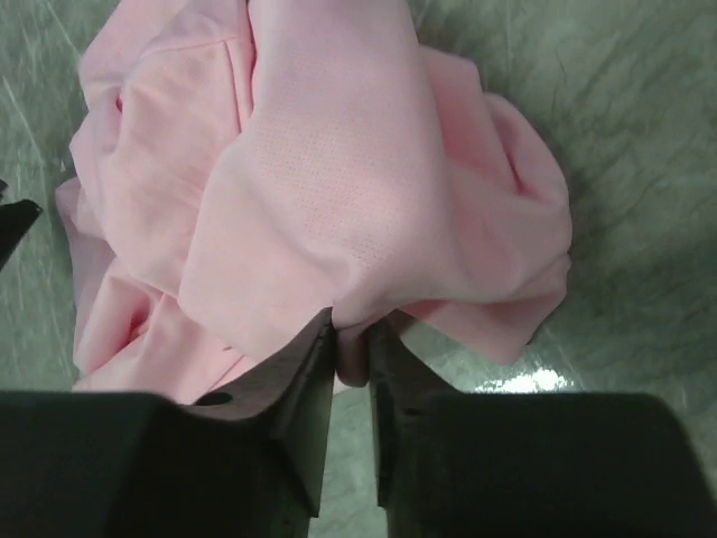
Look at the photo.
nearer the camera? the spot at pixel (327, 256) or the spot at pixel (357, 521)
Tell me briefly.
=> The spot at pixel (327, 256) is the nearer one.
Does the spot at pixel (682, 457) or the spot at pixel (306, 222) sit farther from the camera? Tell me briefly.
=> That's the spot at pixel (306, 222).
How far apart are the spot at pixel (682, 457) and the spot at pixel (357, 521) in real space, point to point? Tell me briefly.
=> 229 millimeters
Which lies at a shorter distance from the camera: the spot at pixel (75, 93) or the spot at pixel (664, 274)? Tell me briefly.
=> The spot at pixel (664, 274).
